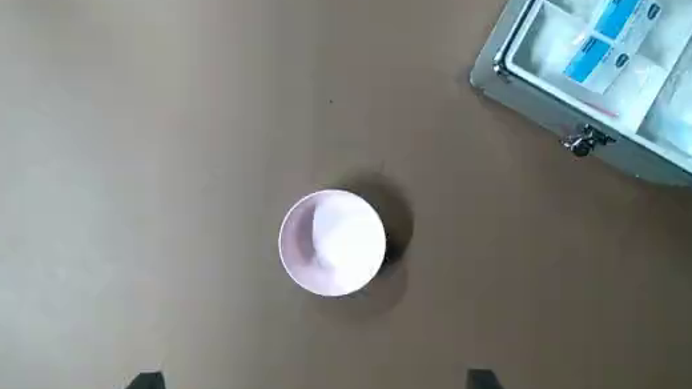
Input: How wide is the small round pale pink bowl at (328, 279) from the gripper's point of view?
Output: About 12.1 cm.
